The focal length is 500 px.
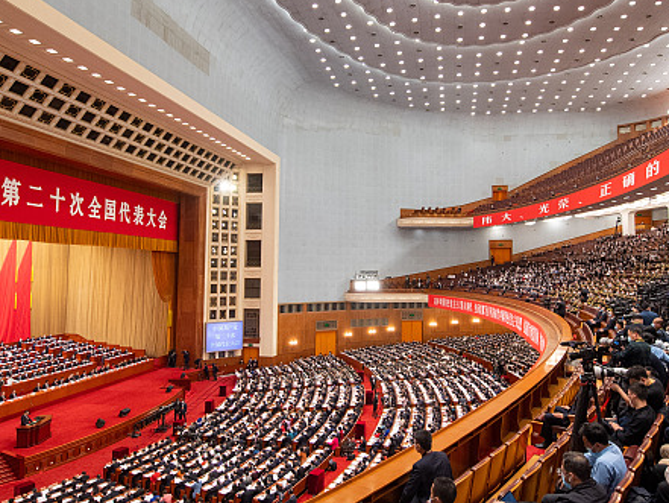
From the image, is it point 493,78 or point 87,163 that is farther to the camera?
point 493,78

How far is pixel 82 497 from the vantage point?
920 centimetres

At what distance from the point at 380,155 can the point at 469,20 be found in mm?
10107

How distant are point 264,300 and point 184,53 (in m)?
9.76

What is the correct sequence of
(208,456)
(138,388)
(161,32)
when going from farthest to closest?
(138,388) > (161,32) > (208,456)

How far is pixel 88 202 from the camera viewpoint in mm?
14298

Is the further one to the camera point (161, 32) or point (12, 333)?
point (12, 333)

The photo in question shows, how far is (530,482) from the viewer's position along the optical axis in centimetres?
364

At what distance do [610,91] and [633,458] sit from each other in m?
24.1

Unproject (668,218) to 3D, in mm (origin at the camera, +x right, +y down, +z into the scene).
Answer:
(18209, -1835, 26130)

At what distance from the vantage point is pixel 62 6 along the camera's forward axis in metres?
9.60

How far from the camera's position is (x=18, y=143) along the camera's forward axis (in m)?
11.8

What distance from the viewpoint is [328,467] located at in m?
9.44

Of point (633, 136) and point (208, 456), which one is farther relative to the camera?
point (633, 136)

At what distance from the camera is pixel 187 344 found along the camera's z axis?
18787mm

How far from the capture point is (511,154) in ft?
89.2

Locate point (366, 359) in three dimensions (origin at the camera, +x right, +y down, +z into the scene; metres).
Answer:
(1.40, 4.41, 20.81)

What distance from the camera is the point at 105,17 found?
35.1ft

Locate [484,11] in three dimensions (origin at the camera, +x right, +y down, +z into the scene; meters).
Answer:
(4.91, -7.77, 15.76)

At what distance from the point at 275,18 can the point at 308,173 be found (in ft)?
27.8

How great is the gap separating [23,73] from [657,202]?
25.4m

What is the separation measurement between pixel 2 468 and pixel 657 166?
53.3ft

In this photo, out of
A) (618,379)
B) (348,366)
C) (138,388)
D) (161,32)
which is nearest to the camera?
(618,379)
